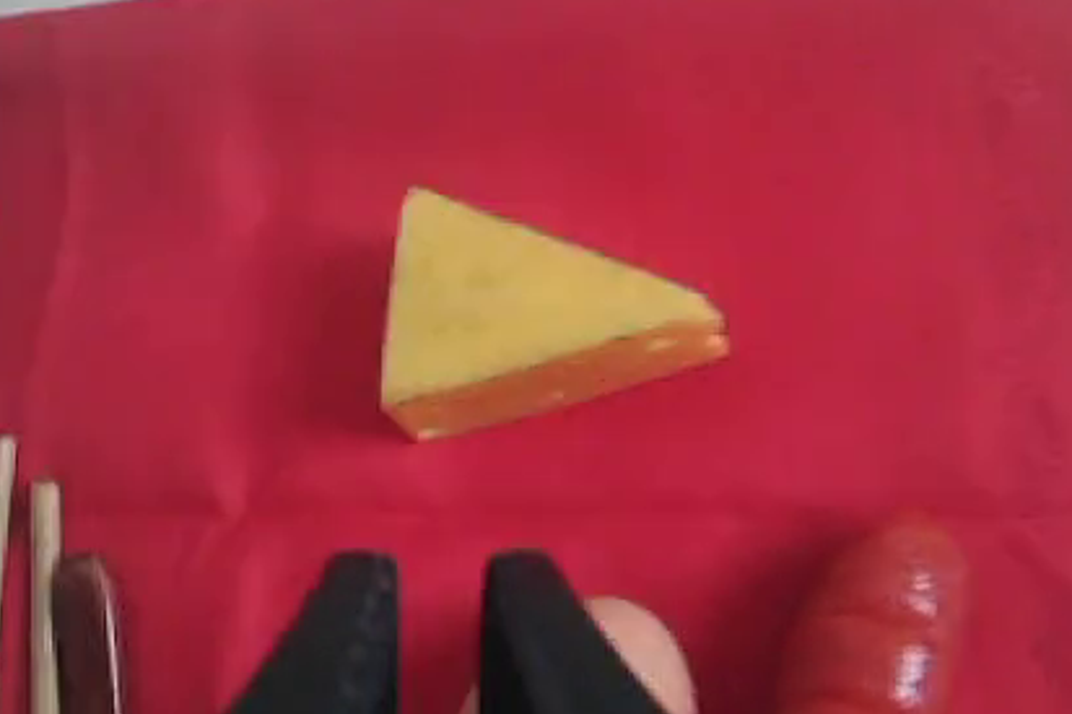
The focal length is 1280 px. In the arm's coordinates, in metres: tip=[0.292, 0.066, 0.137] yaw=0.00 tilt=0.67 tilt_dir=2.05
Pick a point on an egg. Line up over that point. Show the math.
Egg: at (663, 655)
Where the gripper would land: (683, 621)
Offset right in the picture: about 0.000 m
Offset up in the picture: about -0.005 m
Picture right, in the arm's axes = (cos(yaw), sin(yaw)) = (cos(0.00), sin(0.00)) = (1.000, 0.000)
Picture up, in the arm's axes = (-sin(yaw), cos(yaw)) = (0.000, 1.000)
Move = offset right * picture right + offset up * picture up = 0.000 * (1.000, 0.000) + (-0.005) * (0.000, 1.000) = (0.000, -0.005) m
New position = tip + move = (0.292, 0.066) + (0.000, -0.005) = (0.292, 0.061) m
Distance to move = sqrt(0.000^2 + (-0.005)^2) = 0.005 m
Lined up to begin with (within 0.02 m)? 0.005 < 0.02, so yes
